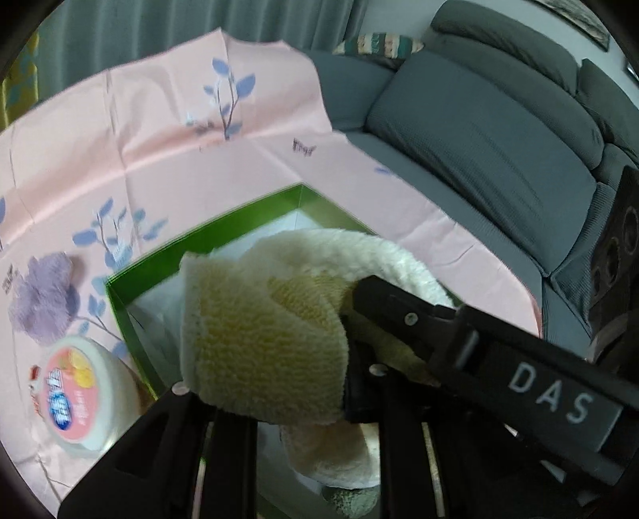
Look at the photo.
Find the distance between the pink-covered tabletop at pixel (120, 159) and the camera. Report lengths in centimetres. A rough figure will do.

31 cm

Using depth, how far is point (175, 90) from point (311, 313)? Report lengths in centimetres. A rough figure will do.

49 cm

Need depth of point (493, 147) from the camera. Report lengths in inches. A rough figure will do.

17 in

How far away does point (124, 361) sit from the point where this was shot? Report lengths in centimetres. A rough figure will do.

15 cm

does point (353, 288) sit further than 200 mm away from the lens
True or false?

False

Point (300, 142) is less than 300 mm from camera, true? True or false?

False

